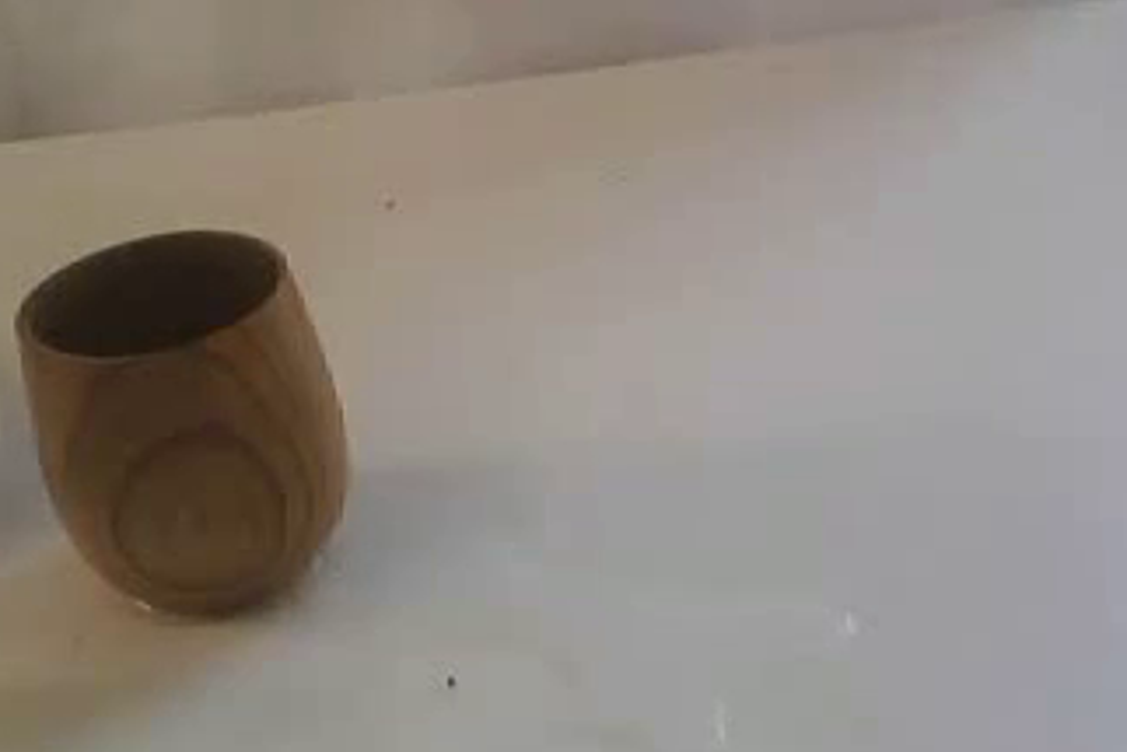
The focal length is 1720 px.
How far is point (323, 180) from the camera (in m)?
0.724
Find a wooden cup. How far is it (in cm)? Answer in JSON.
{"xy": [176, 372], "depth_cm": 41.5}
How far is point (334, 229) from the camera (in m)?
0.681
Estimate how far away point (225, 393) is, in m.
0.422
